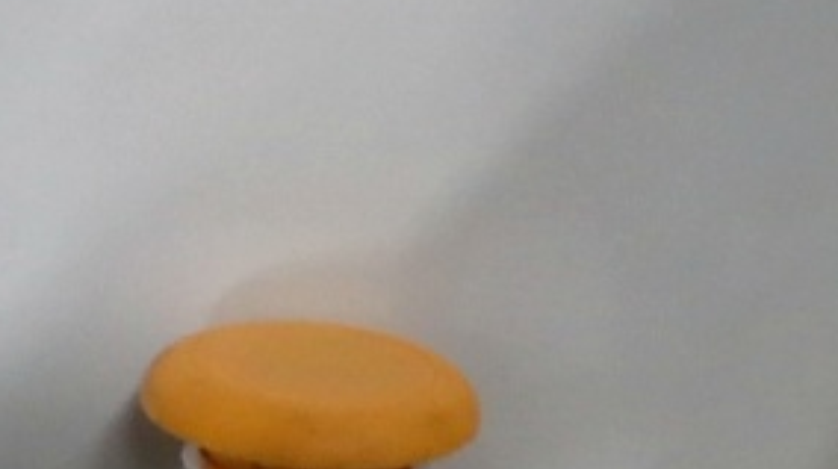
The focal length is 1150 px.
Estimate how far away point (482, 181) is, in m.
0.15
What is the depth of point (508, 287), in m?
0.16
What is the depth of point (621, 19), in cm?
15.2
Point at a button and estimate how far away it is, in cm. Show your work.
Pixel: (308, 402)
Endpoints: (143, 407), (479, 407)
Apparent size = 479 - 143 = 336 px
Actual size ≈ 3.9 cm
Distance from the camera = focal length × actual size / apparent size = 1150 × 3.9 / 336 = 13.3 cm
